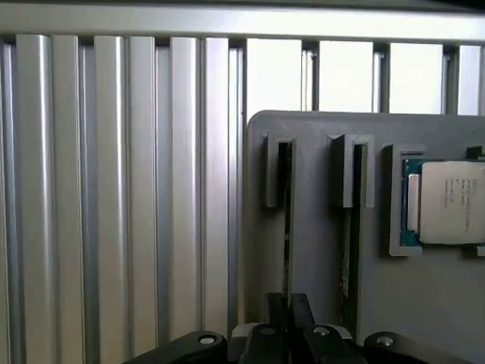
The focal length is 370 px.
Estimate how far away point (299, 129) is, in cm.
19.6
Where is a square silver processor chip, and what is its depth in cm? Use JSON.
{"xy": [452, 202], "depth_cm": 18.6}
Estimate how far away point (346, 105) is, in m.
0.20
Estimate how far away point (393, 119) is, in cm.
19.8
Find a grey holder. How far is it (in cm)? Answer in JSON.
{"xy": [315, 278], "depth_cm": 20.0}
